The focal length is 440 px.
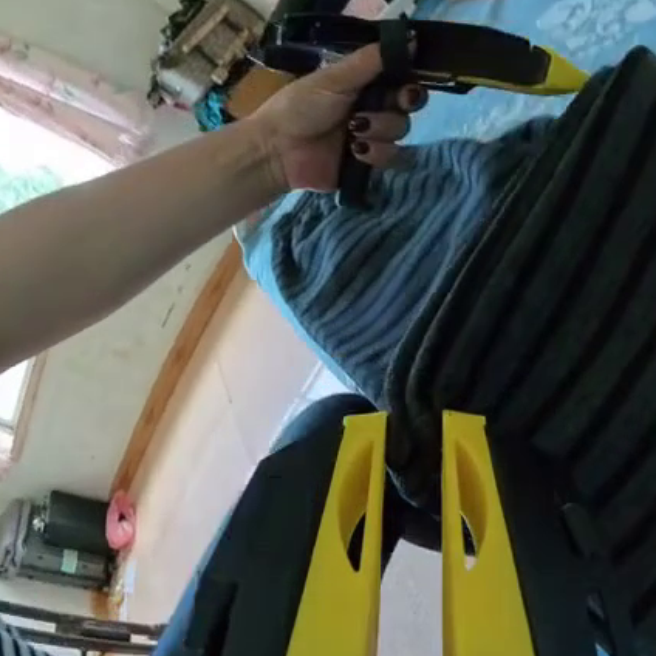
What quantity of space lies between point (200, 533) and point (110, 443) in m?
2.002

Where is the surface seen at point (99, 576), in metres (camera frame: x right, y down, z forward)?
(-2.224, 2.110, 3.349)

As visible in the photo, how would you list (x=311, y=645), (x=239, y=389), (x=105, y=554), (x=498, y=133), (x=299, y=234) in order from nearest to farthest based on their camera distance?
(x=311, y=645) → (x=498, y=133) → (x=299, y=234) → (x=239, y=389) → (x=105, y=554)

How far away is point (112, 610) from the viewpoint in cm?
312.2

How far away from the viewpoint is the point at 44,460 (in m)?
3.629

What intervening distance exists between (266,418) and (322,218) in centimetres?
158.1

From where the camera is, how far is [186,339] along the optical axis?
3.776 m

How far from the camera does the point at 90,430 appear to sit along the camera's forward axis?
3.732 m

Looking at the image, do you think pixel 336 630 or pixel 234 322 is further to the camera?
pixel 234 322

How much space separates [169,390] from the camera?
386.1cm

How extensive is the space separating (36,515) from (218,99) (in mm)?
3762

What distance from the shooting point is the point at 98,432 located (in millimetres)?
3763

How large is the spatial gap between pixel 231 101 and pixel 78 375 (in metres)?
2.534

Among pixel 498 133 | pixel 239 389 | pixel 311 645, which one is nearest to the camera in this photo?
pixel 311 645

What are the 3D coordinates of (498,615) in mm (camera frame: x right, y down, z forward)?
(27, 46, 56)

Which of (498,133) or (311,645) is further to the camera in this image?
(498,133)

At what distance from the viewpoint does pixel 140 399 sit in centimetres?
382.3

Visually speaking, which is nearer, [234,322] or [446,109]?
[446,109]

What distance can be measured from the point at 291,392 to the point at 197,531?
110.2 centimetres

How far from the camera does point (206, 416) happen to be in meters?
2.923

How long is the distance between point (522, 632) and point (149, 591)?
3.471m

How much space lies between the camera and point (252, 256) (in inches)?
45.46

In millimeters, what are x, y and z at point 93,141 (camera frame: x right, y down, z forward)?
(-1780, -1452, 3019)
